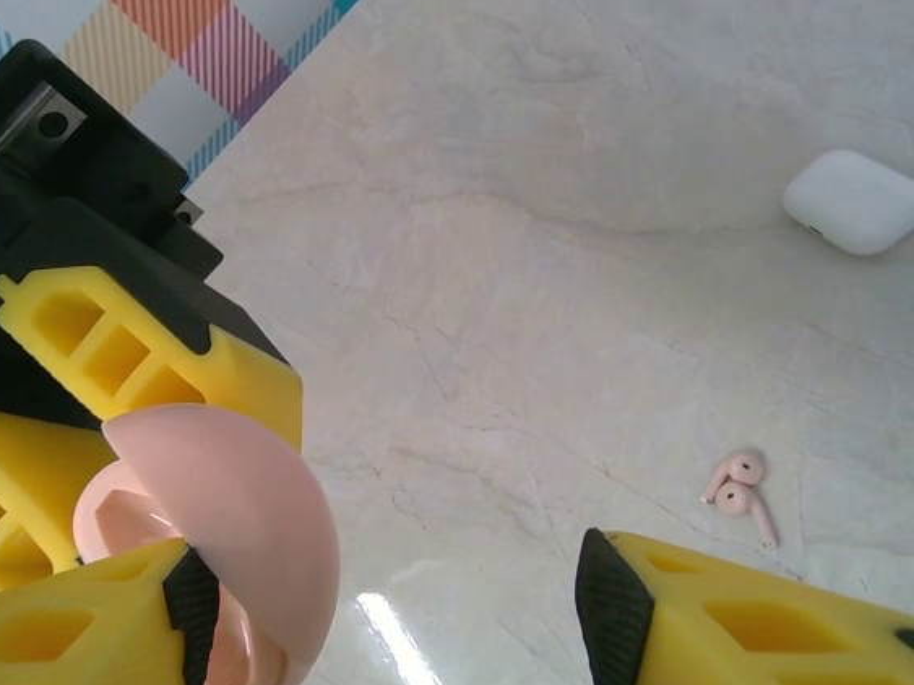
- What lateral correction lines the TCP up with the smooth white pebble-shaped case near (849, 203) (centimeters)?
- Right by 23.5 cm
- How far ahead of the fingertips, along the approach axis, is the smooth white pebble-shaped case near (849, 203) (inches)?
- 9.9 in
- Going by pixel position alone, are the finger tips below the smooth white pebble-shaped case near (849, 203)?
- Yes
